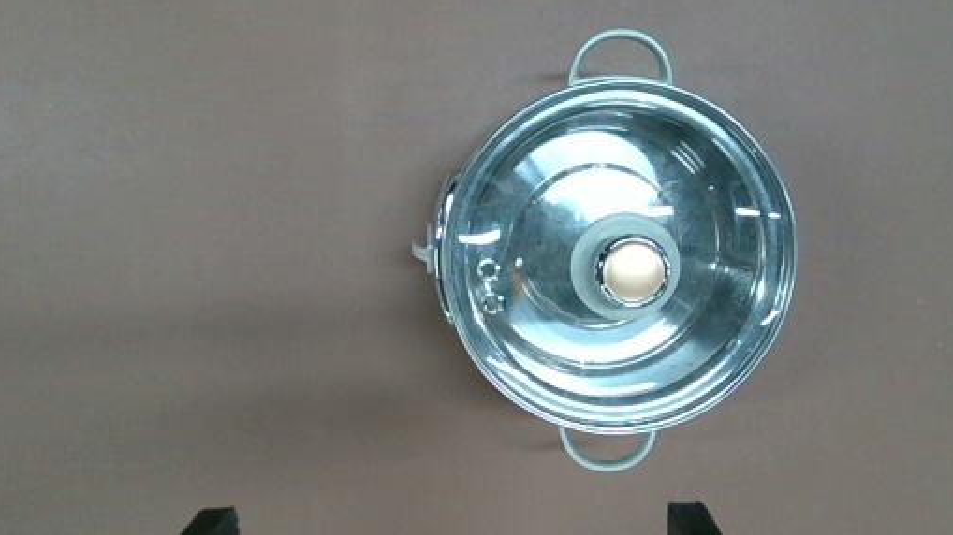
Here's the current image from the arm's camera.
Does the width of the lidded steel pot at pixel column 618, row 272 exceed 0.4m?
no

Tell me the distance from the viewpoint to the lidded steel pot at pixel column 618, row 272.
44.7cm

